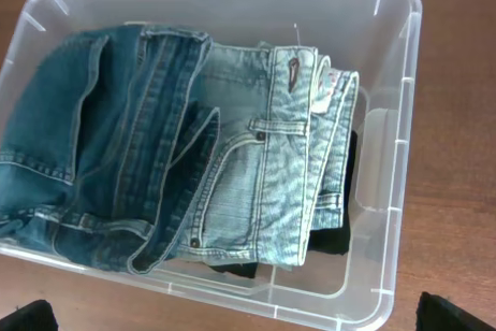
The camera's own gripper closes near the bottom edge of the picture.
<question>How far are the fingers' ends from the dark garment at (337,230)?
[A] 232 millimetres [B] 495 millimetres</question>
<answer>[A]</answer>
